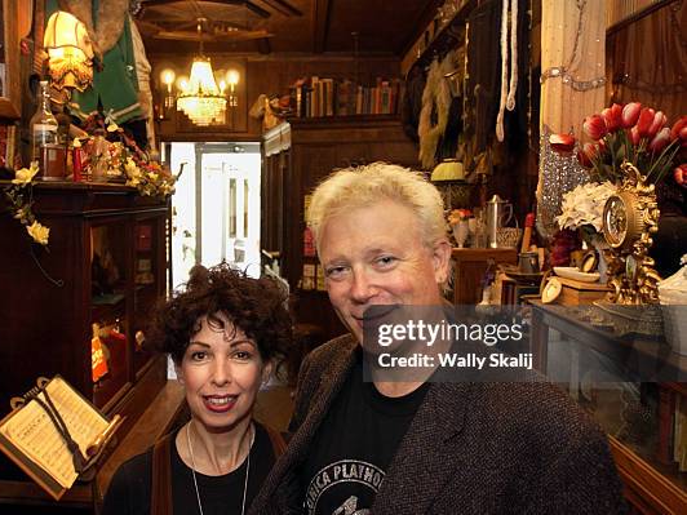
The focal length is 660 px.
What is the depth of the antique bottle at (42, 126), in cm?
236.5
